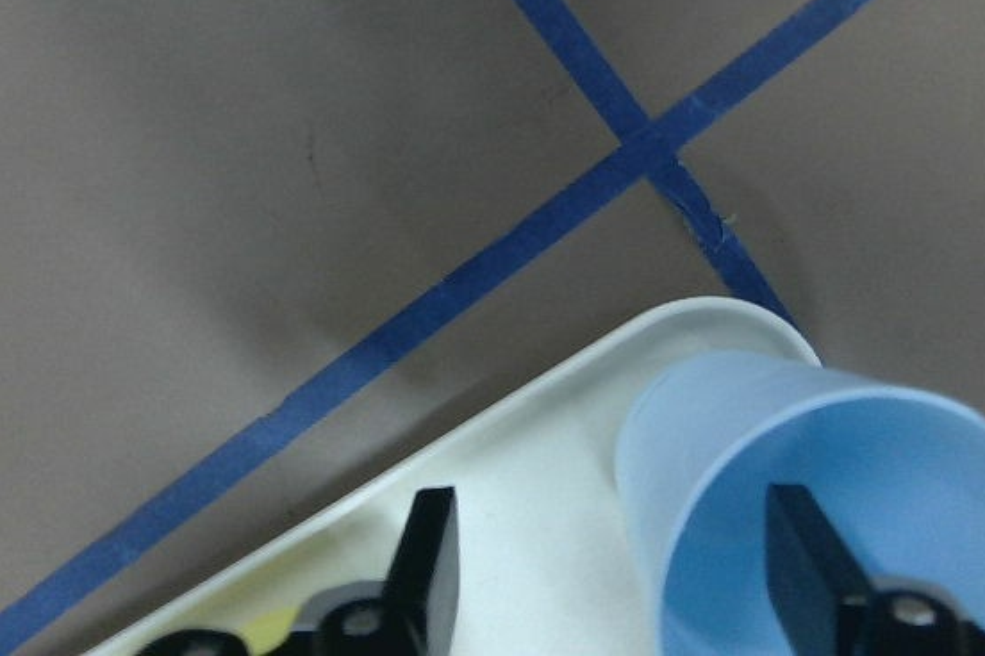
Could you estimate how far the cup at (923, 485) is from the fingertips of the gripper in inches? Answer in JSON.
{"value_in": 2.9}

